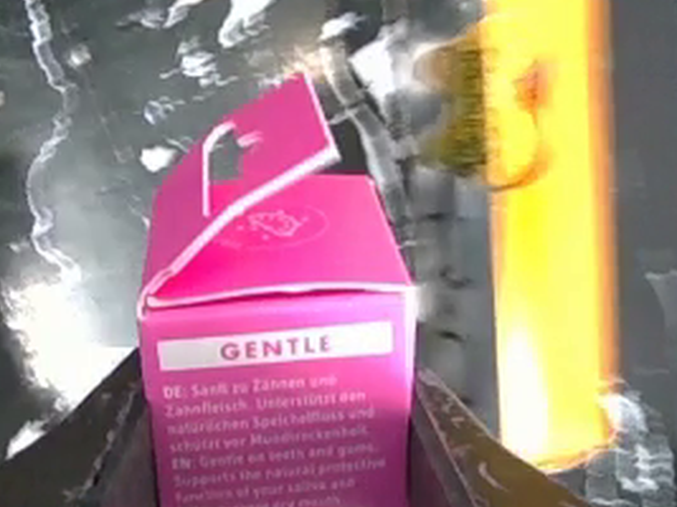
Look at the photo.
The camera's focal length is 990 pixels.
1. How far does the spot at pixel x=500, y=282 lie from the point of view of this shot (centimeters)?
28.9 centimeters
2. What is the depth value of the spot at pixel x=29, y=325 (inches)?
10.8 inches
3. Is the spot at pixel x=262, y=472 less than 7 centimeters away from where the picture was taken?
No
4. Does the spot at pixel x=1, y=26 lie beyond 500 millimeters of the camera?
No
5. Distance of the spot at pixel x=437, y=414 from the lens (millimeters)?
117 millimeters
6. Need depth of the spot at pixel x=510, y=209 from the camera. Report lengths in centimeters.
28.8 centimeters
